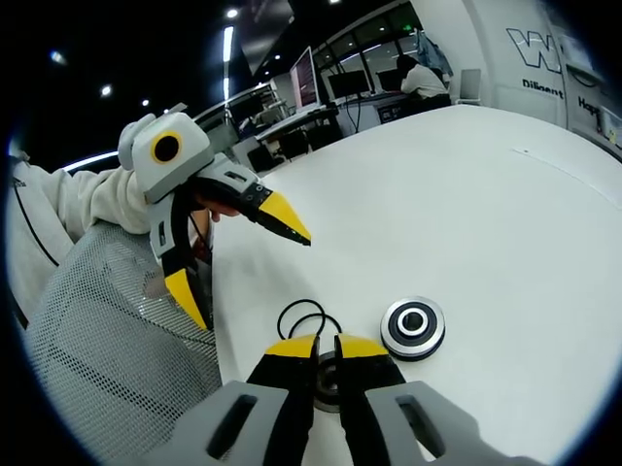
measured distance the surface at (473, 325) to the surface at (363, 295): 9.3 centimetres
depth to the silver metal wheel near (413, 329): 10.7 centimetres
deeper of the surface at (381, 223) and the surface at (199, 169): The surface at (381, 223)
distance camera to the surface at (363, 295): 16.3 centimetres
